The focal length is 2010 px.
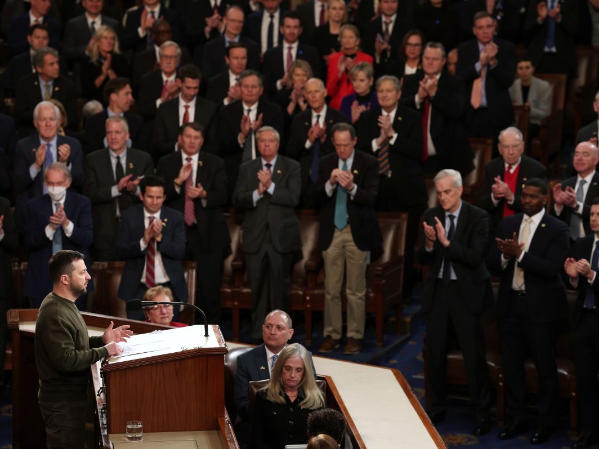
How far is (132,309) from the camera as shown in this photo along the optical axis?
8.40 meters

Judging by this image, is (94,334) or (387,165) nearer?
(94,334)

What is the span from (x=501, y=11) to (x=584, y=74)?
104 cm

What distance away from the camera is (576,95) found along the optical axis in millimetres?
19521

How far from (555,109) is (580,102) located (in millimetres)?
682

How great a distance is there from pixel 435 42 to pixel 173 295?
4734 mm

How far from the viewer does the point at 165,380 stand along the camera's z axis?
26.3ft

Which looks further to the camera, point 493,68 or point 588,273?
point 493,68

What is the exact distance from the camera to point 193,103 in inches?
631

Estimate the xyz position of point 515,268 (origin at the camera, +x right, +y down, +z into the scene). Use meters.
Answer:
(1.35, 0.28, 12.53)

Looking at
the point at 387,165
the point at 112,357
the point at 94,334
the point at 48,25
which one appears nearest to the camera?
the point at 112,357

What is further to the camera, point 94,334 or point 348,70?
point 348,70

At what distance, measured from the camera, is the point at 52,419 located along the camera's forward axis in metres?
8.66

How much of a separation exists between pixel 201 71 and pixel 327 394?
8.63m

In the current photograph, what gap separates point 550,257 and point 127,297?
2930 mm

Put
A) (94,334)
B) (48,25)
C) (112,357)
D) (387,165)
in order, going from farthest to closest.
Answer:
(48,25), (387,165), (94,334), (112,357)

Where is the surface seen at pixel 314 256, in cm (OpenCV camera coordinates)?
(11, 25, 1537)

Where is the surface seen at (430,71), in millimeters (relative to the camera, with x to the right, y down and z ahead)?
(1055, -1227, 16143)

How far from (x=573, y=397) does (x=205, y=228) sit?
11.7 feet

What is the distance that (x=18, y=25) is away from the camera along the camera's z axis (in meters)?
19.6

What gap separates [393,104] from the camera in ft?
50.6

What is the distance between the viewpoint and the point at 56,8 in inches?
803

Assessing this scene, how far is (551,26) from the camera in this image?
1888 centimetres
